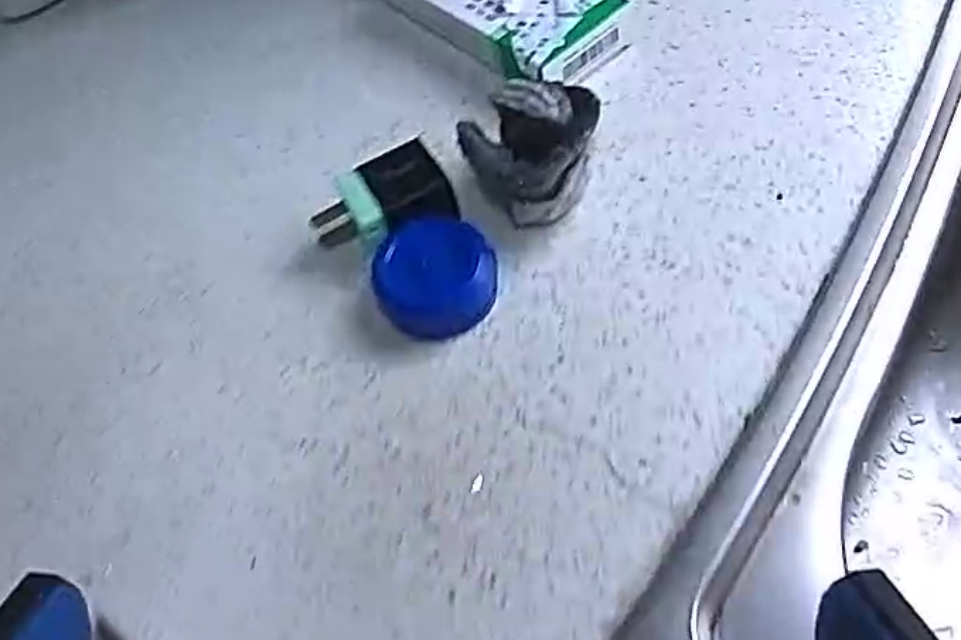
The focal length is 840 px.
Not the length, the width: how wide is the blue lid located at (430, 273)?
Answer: Best guess: 0.044 metres.
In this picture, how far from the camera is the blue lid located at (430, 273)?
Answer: I'd estimate 0.295 metres.
